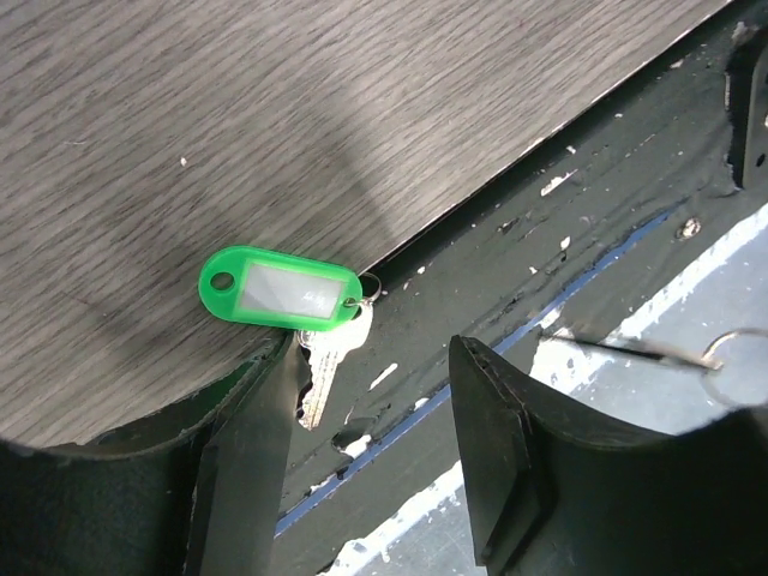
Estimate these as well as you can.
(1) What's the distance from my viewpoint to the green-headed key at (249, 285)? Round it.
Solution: 12 cm
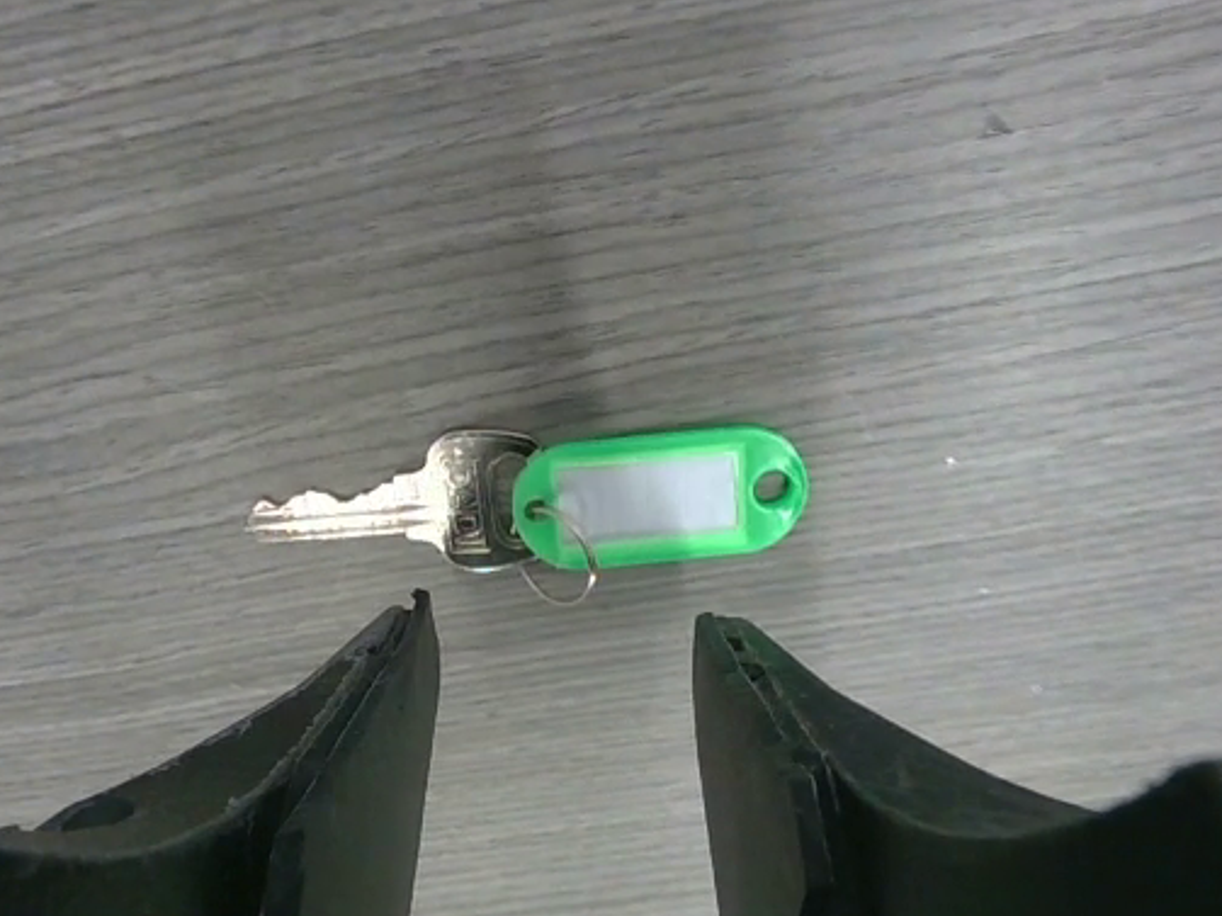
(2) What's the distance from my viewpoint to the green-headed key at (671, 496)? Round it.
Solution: 16 cm
